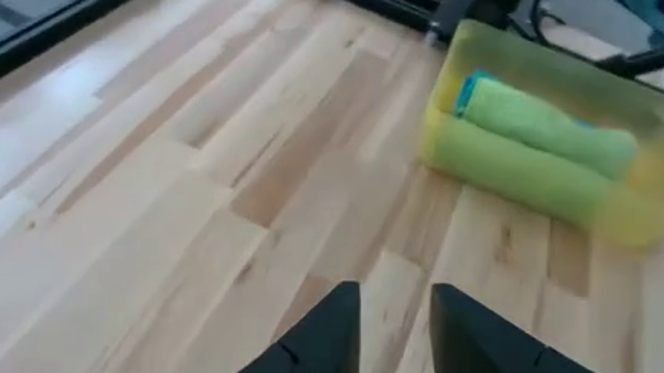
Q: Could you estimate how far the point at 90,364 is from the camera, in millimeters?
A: The depth is 298 millimeters.
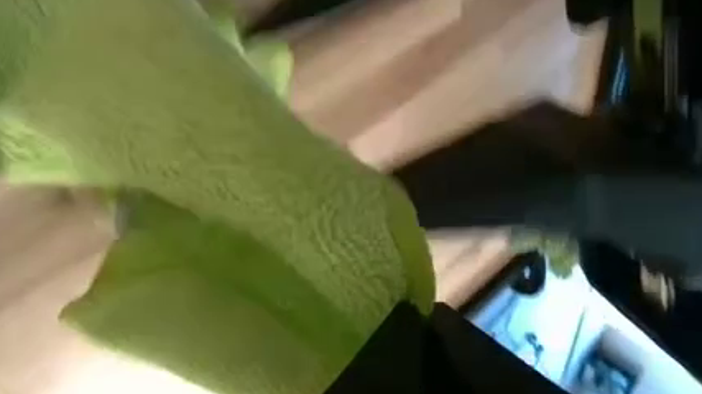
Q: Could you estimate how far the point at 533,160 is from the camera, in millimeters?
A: The depth is 133 millimeters.
